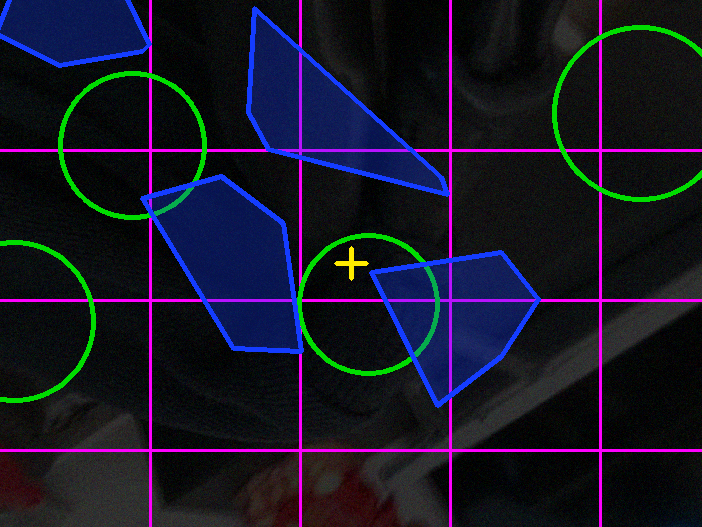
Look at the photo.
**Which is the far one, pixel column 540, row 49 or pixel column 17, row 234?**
Depth comparison of pixel column 540, row 49 and pixel column 17, row 234: the farther is pixel column 17, row 234.

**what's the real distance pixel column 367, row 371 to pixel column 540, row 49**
Pixel column 540, row 49 lies at a distance from pixel column 367, row 371 of about 41 mm.

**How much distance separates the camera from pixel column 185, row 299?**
The distance from the camera to pixel column 185, row 299 comes out to 90 mm.

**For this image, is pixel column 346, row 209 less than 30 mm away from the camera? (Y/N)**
N.

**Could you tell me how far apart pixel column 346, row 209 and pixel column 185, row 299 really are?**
The direct distance between pixel column 346, row 209 and pixel column 185, row 299 works out to 34 mm.

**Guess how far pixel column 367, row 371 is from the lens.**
The distance from the camera to pixel column 367, row 371 is 74 mm.

